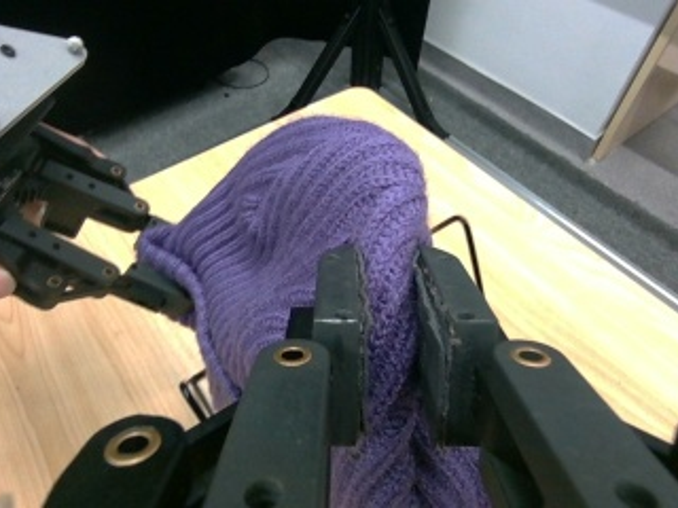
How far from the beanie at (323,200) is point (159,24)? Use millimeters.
Somewhere around 1499 millimeters.

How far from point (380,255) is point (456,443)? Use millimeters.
Somewhere around 42 millimeters.

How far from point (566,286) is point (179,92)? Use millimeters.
Somewhere around 1573 millimeters.

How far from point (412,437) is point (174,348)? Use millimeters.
Somewhere around 331 millimeters.

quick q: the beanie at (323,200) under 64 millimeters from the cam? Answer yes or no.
No

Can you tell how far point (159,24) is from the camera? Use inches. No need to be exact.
Roughly 54 inches.

